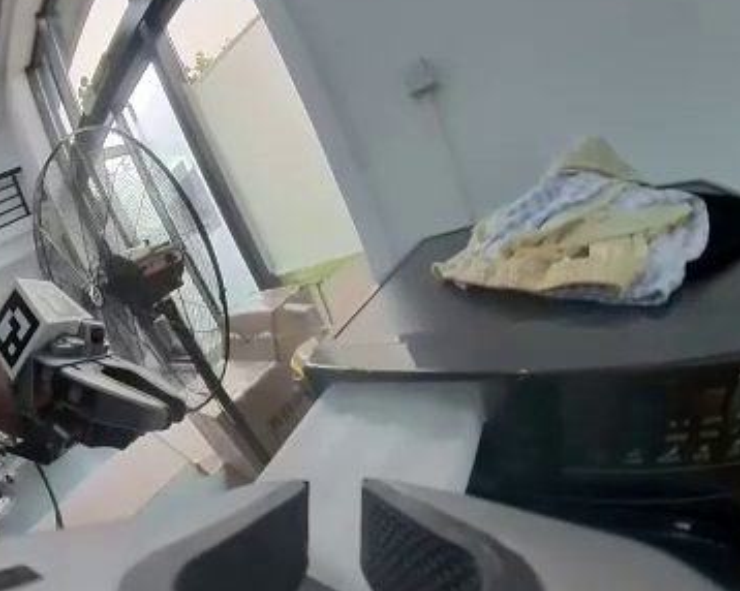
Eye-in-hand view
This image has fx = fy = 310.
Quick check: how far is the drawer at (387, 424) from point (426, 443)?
0.045 m

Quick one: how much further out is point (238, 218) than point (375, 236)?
0.697 m

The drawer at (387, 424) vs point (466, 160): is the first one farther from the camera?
no

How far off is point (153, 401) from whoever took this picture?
0.211 m

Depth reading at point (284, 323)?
1.343 m

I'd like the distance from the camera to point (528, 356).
0.220 m

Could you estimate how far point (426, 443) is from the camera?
0.235 m

